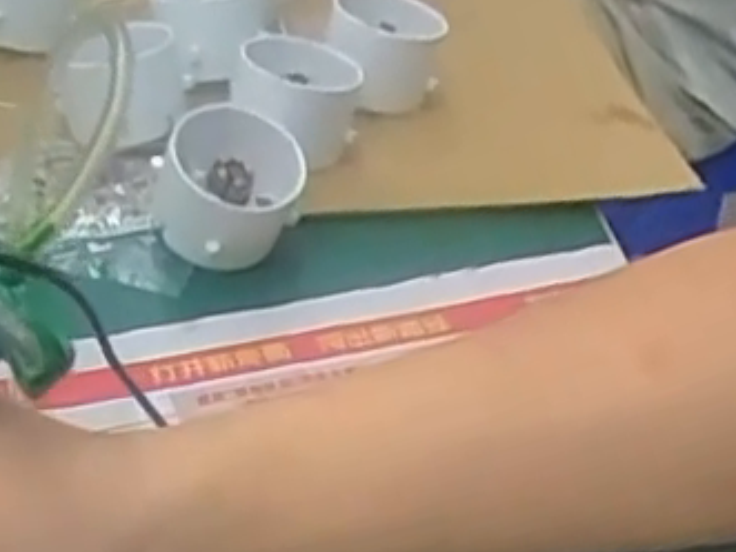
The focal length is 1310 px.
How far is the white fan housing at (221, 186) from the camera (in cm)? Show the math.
Edges: (227, 102), (227, 271)
Real size ≈ 6.2 cm
Size in pixels = 271 - 102 = 169 px
Depth = focal length × real size / size in pixels = 1310 × 6.2 / 169 = 48.1 cm
